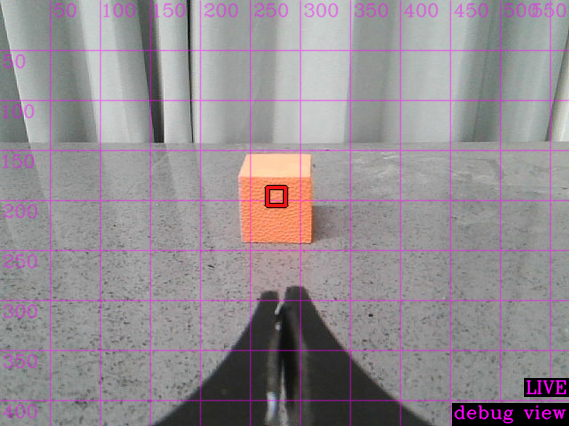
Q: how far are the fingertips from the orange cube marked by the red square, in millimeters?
244 millimetres.
